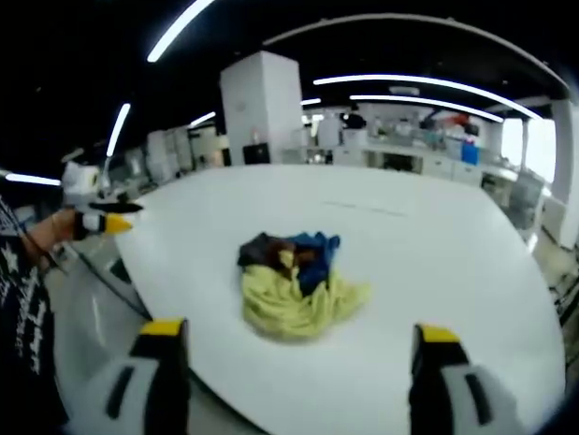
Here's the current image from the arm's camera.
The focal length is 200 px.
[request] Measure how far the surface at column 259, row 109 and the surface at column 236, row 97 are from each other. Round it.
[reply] The distance is about 59 cm.
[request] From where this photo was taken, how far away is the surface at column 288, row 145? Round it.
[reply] Its depth is about 300 cm.
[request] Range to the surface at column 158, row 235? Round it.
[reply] The surface at column 158, row 235 sits about 57 cm away.
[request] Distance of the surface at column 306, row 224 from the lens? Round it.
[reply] Roughly 51 cm.
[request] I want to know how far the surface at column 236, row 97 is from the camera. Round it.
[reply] 282 cm from the camera.
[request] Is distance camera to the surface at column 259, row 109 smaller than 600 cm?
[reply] yes
